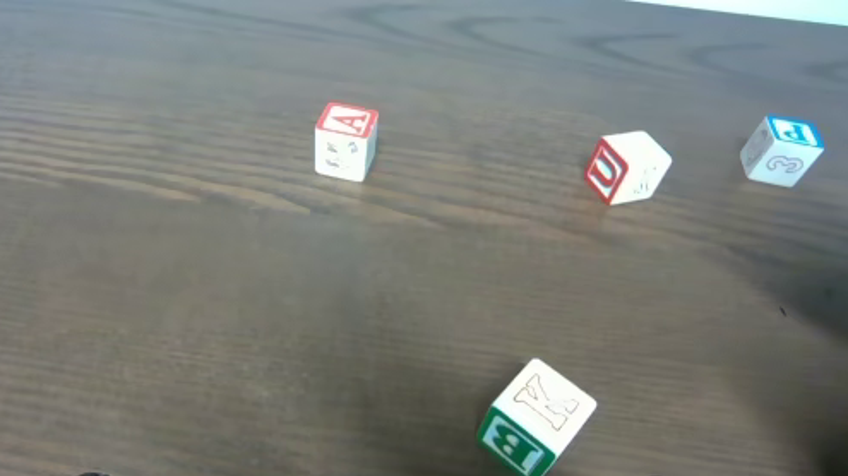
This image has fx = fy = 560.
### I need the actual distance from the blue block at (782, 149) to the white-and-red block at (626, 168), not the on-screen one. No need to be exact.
12 cm.

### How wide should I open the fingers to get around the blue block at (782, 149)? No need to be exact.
4 cm.

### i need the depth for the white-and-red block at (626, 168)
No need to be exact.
31 cm.

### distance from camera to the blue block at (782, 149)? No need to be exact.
34 cm.

